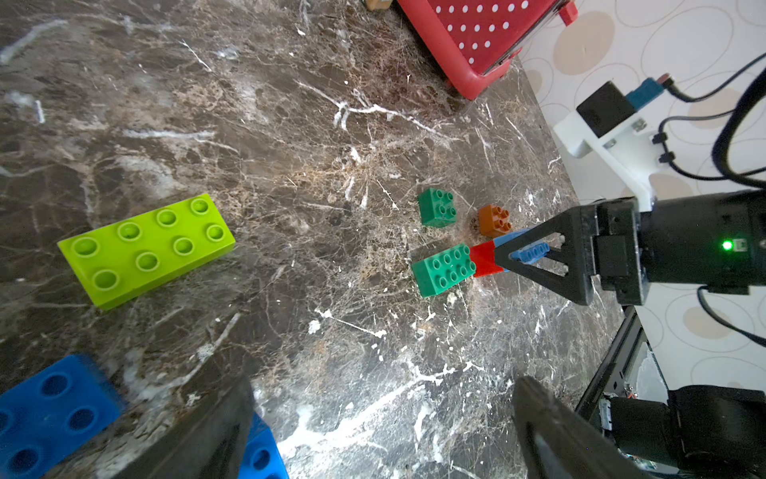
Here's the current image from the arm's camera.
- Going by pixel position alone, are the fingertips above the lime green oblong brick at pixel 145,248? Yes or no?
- No.
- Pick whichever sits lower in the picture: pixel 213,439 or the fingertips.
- Pixel 213,439.
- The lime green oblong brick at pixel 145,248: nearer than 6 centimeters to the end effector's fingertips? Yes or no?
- No.
